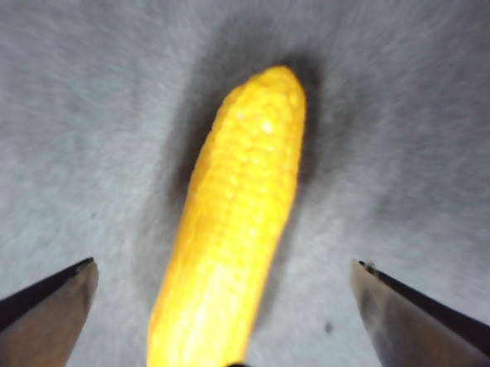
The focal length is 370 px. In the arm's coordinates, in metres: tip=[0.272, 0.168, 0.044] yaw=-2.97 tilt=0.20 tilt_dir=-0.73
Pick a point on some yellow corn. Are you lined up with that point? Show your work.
Yellow corn: pixel (243, 183)
Spot straight below the gripper: (231, 269)
Error right in the picture ≈ 0.003 m
Error up in the picture ≈ 0.031 m
Picture right, in the arm's axes = (cos(yaw), sin(yaw)) = (cos(-2.97), sin(-2.97)) = (-0.985, -0.171)
Picture up, in the arm's axes = (-sin(yaw), cos(yaw)) = (0.171, -0.985)
Move = error right × picture right + error up × picture up = 0.003 × (-0.985, -0.171) + 0.031 × (0.171, -0.985) = (0.002, -0.031) m
Target = tip + move = (0.272, 0.168) + (0.002, -0.031) = (0.274, 0.137) m
Length of the move = √(0.002² + (-0.031)²) = 0.031 m
Lined up (within 0.02 m)? 0.031 ≥ 0.02, so no
